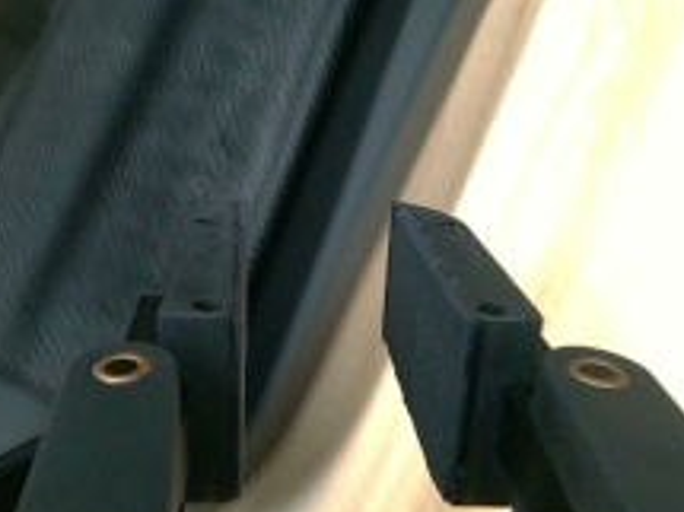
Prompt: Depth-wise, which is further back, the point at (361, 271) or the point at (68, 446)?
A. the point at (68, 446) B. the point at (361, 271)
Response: B

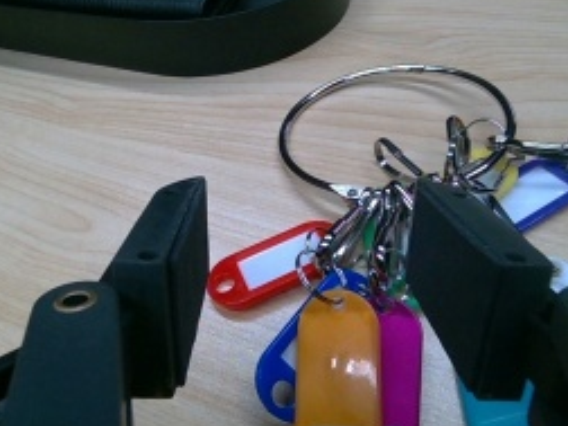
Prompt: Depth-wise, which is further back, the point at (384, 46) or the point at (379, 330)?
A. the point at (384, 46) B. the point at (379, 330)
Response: A

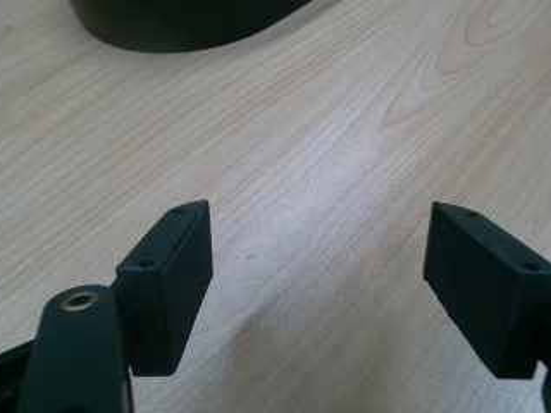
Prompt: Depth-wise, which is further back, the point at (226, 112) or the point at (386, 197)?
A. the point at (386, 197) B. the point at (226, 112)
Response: B

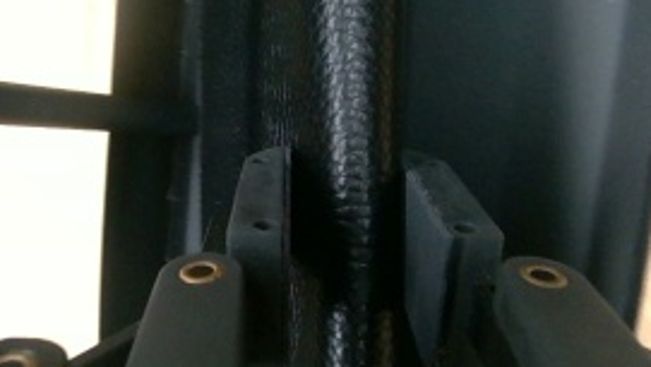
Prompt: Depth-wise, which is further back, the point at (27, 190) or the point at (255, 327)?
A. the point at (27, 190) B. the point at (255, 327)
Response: A

